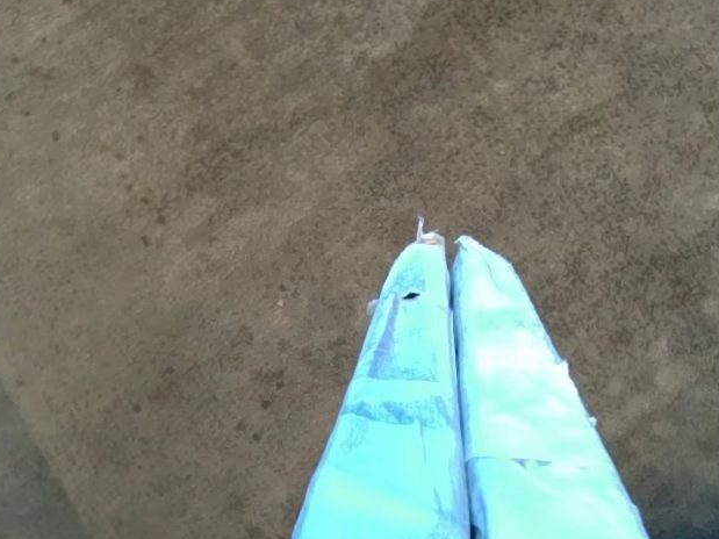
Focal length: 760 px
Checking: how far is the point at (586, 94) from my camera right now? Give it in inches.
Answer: 23.5
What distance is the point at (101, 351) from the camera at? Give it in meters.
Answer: 0.589
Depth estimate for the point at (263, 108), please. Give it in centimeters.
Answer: 60.2
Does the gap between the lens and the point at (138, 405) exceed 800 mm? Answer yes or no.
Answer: no
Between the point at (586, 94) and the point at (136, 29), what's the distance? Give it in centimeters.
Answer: 36.0
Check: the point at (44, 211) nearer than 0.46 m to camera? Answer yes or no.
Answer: no
